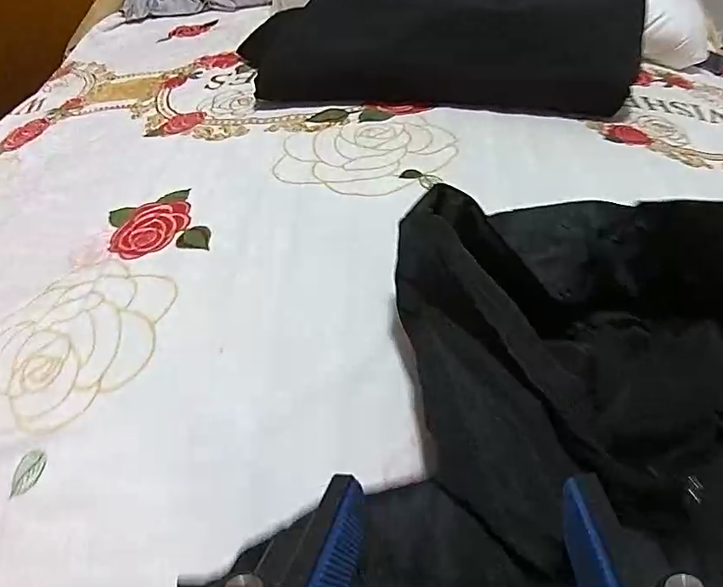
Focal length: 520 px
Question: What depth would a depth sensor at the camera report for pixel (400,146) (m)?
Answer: 0.554

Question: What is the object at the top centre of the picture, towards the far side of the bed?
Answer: It is a neatly folded piece of black fabric.

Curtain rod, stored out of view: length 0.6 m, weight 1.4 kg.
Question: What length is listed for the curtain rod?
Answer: 0.6 m

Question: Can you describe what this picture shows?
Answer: A gripper with two blue-padded fingers is over a bed with a white rose-print sheet, where a loose black garment lies close by and a folded black cloth lies farther back.

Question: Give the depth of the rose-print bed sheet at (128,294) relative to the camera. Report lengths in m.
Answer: 0.404

